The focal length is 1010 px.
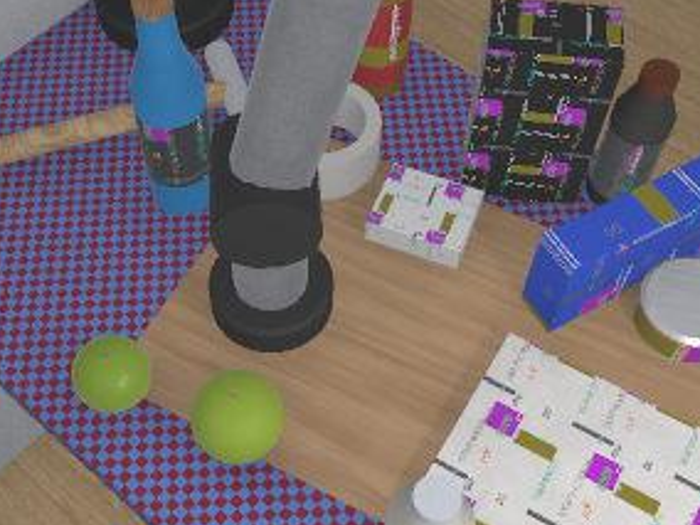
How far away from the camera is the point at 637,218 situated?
78.9cm

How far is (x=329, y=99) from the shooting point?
2.000ft

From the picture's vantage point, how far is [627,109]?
82.6 cm

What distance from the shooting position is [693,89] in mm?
1898

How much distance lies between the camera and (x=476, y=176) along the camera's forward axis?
2.924ft

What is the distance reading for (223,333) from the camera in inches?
32.55

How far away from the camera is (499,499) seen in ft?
2.40

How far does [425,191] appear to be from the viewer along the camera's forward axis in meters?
0.88
